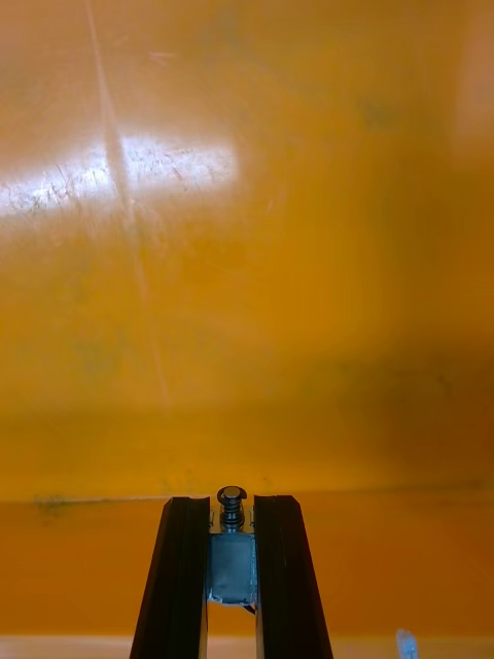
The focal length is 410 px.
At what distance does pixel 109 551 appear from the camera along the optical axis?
0.619 ft

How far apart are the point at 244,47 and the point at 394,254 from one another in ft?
0.306

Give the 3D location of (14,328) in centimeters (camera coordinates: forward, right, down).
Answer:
(18.4, -10.2, 0.4)

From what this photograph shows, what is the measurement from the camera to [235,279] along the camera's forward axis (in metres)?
0.168

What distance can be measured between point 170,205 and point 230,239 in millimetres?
27

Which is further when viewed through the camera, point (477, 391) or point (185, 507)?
point (477, 391)

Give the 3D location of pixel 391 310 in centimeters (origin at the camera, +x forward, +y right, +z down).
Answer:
(16.7, 6.4, -0.4)

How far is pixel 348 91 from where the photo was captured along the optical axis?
0.141 metres

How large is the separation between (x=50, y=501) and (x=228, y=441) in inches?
4.24

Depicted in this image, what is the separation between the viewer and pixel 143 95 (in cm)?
14.7

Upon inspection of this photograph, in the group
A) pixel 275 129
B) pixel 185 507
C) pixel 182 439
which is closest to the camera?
pixel 185 507

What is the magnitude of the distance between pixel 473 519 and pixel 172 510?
0.503 feet

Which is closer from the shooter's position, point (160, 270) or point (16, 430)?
point (160, 270)

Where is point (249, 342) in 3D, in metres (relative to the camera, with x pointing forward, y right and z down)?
(0.177, 0.005, 0.010)

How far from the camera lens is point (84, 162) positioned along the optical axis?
0.156 meters

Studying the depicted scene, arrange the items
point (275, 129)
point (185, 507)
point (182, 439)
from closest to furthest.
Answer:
point (185, 507) < point (275, 129) < point (182, 439)

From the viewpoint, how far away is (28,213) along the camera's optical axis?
165 millimetres

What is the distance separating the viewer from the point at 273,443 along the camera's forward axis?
0.194m

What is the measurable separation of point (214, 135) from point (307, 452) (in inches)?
5.74

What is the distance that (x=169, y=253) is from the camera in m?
0.166

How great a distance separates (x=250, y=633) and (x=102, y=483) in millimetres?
103

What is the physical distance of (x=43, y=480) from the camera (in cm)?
21.4

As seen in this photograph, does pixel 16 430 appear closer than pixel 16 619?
No
